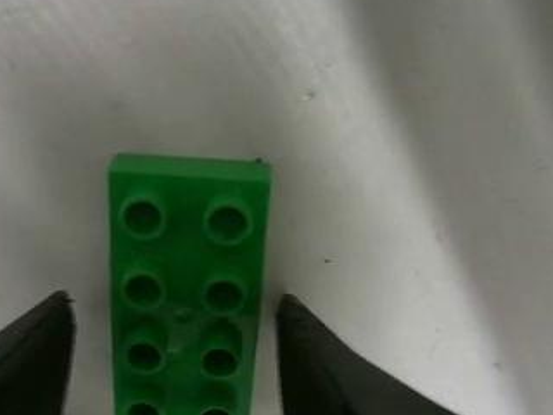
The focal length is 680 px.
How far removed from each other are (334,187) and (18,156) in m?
0.064

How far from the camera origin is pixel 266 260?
14.4 cm

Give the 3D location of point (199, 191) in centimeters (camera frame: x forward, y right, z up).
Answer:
(12.8, -1.5, 0.3)

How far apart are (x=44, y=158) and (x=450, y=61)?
0.080 m

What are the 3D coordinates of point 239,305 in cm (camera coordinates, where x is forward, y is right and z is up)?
(13.4, -0.8, -1.9)

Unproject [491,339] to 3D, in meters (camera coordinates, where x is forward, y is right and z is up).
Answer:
(0.154, 0.047, -0.029)

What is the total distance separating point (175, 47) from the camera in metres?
0.125

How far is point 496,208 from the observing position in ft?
0.461

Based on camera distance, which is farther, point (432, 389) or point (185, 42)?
point (432, 389)

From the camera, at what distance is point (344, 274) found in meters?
0.146

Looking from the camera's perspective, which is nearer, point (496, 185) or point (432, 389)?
point (496, 185)

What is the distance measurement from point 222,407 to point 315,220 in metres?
0.045

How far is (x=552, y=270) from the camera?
14.6 centimetres

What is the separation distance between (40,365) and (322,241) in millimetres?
62

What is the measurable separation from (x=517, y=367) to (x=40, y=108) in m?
0.118

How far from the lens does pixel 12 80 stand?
0.416ft

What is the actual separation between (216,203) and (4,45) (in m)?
0.050

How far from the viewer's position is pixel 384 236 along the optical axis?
0.467ft

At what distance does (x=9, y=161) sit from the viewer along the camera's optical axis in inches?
5.25

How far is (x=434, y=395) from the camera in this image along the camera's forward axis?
16.0cm

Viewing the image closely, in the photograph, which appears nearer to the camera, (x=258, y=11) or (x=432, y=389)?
(x=258, y=11)
